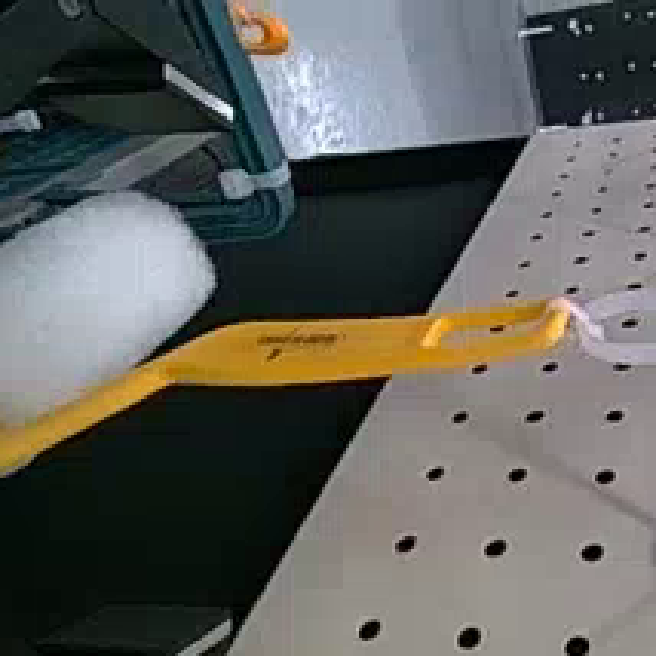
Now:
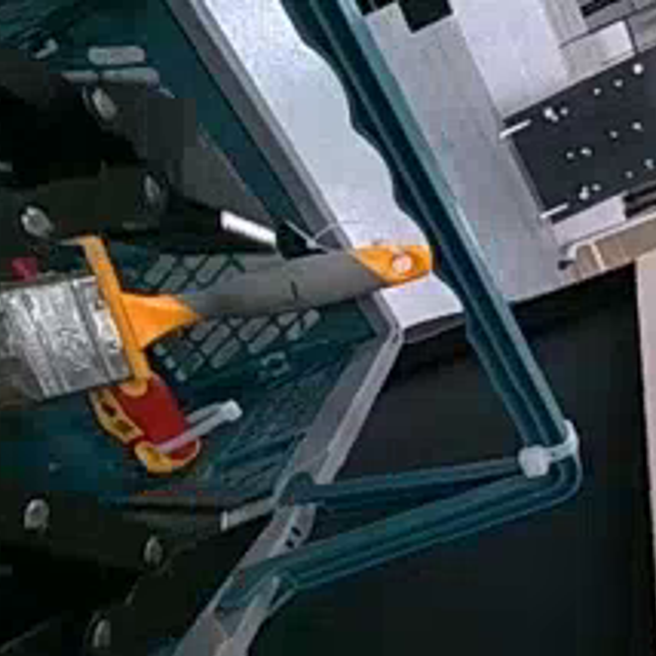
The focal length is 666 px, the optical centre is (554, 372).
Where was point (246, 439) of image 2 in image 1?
[41, 159]
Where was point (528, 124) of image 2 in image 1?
[549, 30]
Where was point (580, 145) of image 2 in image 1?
[596, 68]
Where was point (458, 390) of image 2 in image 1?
[327, 214]
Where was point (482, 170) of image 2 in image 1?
[490, 63]
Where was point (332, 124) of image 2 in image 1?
out of view
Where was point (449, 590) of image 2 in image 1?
hidden
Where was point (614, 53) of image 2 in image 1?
out of view
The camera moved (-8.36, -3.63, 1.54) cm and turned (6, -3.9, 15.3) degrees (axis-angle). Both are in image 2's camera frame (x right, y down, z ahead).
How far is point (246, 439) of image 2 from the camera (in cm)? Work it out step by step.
In image 1: (41, 159)
Lens distortion: too large to triangulate
Depth ≈ 31.8 cm
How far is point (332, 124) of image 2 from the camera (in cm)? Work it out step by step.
In image 1: out of view, so can't triangulate
Depth ≈ 246.9 cm
